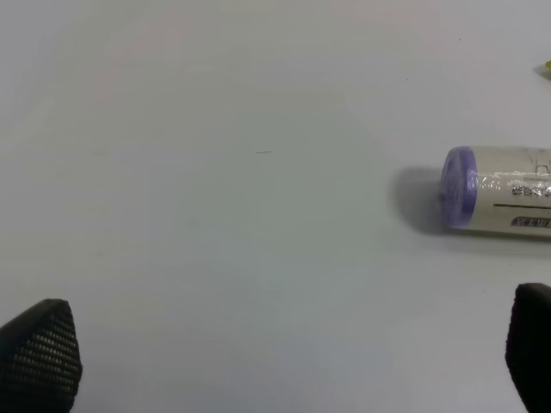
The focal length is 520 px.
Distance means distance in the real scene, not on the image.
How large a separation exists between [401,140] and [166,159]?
0.20 meters

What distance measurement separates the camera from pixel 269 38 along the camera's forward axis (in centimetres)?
52.9

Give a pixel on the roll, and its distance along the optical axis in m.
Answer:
(500, 188), 0.360 m

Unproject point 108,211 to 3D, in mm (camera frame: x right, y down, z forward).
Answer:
(-132, 3, 413)

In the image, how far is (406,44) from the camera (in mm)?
527

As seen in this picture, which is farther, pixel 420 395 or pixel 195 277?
pixel 195 277

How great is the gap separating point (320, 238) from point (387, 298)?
0.221 feet

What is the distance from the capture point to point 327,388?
0.34m

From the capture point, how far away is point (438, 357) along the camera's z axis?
35.7 cm

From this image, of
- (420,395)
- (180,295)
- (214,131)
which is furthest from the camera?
(214,131)

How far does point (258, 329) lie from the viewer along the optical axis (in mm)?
364

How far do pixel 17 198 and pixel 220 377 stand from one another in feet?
0.71

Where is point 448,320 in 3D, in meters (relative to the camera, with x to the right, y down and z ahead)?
(0.120, 0.079, 0.371)

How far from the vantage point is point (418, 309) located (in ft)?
1.23

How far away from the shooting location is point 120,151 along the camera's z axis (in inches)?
17.55

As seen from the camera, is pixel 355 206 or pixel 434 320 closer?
pixel 434 320

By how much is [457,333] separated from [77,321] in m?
0.26

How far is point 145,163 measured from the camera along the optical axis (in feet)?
1.44
